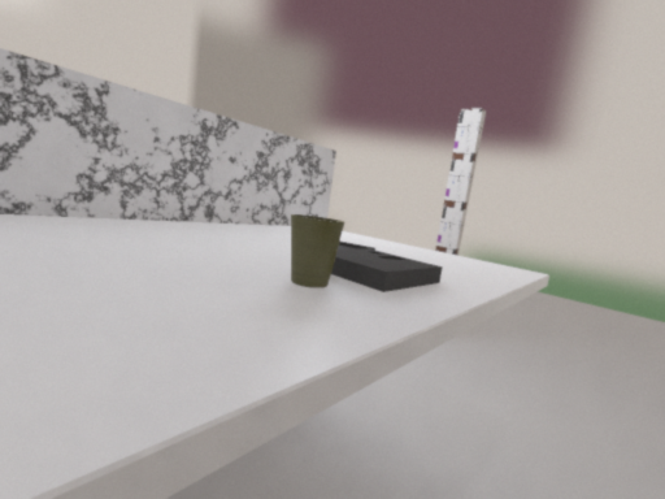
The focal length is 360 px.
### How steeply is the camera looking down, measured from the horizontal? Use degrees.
8°

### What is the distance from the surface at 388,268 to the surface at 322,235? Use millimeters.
122 mm

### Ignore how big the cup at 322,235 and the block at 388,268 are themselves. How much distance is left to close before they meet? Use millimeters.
42 mm

